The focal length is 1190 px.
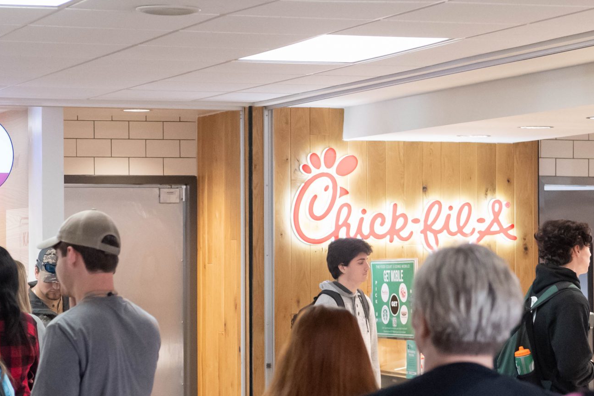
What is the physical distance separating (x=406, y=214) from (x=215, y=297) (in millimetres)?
1520

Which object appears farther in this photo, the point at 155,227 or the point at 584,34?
the point at 155,227

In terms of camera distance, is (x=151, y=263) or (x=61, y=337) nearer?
(x=61, y=337)

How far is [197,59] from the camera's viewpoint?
19.4 feet

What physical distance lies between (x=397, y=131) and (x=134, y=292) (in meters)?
2.54

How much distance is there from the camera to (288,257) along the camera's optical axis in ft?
25.9

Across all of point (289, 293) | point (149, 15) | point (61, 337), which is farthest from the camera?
point (289, 293)

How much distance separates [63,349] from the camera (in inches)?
131

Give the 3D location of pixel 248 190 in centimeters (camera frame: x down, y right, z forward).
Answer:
(-5, -33, 803)

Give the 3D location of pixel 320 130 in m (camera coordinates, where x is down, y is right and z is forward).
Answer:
(-0.45, 0.16, 7.96)

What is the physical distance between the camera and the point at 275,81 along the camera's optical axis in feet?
22.4

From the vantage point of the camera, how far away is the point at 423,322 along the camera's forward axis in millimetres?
1948

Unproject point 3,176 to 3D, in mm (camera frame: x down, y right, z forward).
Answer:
(-125, -1732, 6994)

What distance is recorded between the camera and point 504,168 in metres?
8.42

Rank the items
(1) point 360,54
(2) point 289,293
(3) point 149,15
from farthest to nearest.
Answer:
(2) point 289,293, (1) point 360,54, (3) point 149,15

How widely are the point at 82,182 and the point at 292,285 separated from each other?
186 cm

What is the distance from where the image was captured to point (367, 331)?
6727 millimetres

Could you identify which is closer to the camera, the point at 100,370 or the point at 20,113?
the point at 100,370

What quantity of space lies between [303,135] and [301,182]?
1.03 feet

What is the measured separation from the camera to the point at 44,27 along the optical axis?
16.0 ft

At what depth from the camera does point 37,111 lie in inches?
306

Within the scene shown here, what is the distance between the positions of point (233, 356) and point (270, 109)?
5.65 feet

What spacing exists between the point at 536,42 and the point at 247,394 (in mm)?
3598
